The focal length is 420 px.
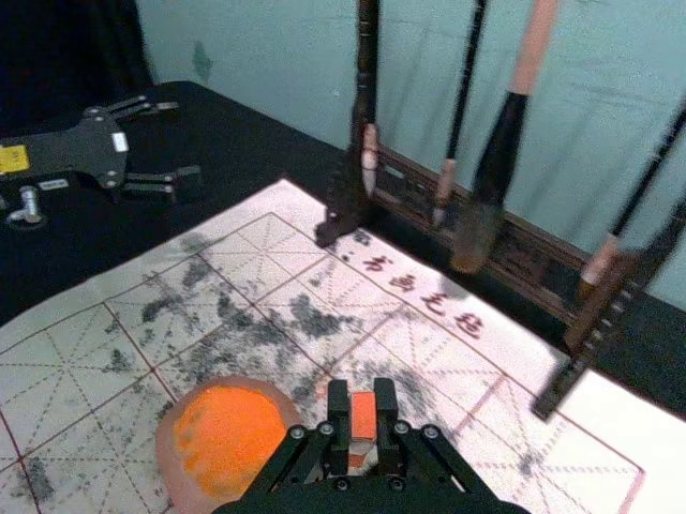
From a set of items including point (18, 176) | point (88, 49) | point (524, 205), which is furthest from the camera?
point (88, 49)

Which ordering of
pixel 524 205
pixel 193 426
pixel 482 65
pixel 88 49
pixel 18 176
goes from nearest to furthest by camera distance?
pixel 193 426 < pixel 18 176 < pixel 482 65 < pixel 524 205 < pixel 88 49

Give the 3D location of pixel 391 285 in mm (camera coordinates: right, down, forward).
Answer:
(48, 27, 399)

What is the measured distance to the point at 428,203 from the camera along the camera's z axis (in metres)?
0.367

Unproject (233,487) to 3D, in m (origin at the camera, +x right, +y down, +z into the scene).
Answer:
(-0.066, 0.142, 0.258)

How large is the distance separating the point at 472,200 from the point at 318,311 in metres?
0.167

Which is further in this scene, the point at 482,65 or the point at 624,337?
the point at 482,65

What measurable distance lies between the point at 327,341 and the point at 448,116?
0.270 metres

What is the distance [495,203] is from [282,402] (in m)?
0.201

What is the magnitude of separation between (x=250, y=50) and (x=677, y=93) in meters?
0.535

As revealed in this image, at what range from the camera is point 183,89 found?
765mm

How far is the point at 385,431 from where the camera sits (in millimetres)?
148

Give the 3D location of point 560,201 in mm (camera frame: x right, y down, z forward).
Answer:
(211, -53, 404)

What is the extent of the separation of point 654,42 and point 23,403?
534mm

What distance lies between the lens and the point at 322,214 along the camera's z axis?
0.481 meters

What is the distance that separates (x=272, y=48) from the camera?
590mm

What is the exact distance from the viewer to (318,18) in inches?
19.79

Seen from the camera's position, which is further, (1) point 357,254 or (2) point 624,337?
(1) point 357,254

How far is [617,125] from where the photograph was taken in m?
0.339

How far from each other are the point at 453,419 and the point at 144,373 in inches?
9.50

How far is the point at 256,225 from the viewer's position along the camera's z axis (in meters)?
0.470

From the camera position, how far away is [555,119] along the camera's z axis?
37.0 centimetres

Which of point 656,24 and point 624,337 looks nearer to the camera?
point 656,24
